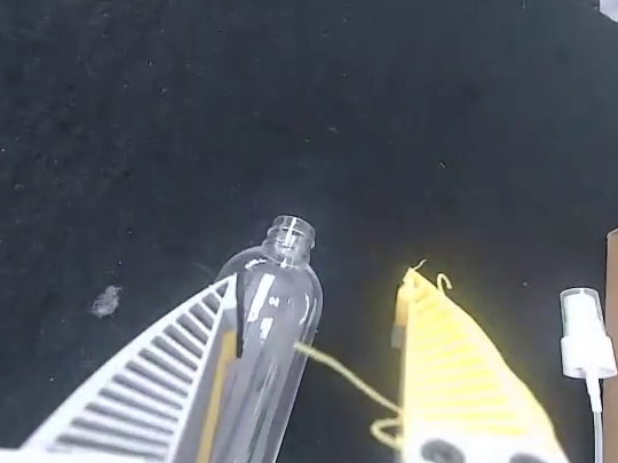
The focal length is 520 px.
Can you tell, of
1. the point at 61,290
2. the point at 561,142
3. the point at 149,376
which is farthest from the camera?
the point at 561,142

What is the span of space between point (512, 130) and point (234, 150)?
0.176 m

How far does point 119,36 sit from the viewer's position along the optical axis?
0.820 ft

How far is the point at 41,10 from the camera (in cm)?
24.3

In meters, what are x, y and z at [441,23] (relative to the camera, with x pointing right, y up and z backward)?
(0.086, 0.136, -0.338)

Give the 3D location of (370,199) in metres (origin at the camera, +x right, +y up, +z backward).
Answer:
(0.031, 0.016, -0.259)

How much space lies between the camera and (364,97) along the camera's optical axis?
287 mm

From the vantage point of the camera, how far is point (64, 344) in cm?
19.0

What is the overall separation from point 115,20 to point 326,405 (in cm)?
20.7

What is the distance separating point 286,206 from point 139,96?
0.085 m

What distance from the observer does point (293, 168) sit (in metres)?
0.251

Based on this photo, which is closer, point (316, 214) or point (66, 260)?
point (66, 260)

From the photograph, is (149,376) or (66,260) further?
(66,260)

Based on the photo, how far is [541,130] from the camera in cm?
32.5

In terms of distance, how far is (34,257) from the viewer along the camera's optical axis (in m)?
0.198

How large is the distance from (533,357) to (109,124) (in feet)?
0.743

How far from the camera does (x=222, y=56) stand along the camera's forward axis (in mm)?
264
